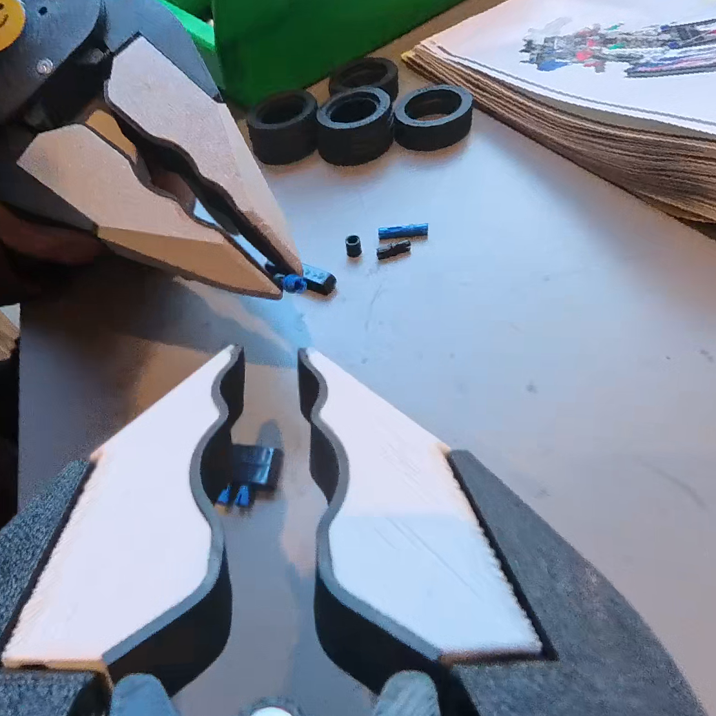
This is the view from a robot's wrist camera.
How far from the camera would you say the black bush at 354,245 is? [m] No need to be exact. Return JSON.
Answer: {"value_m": 0.26}
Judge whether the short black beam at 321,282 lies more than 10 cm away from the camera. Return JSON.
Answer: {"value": true}
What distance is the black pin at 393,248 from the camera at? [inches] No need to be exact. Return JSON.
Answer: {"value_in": 10}
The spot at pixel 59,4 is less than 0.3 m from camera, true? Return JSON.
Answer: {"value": true}
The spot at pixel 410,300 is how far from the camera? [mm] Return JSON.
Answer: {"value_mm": 245}
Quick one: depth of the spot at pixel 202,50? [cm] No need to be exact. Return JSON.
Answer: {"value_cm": 34}
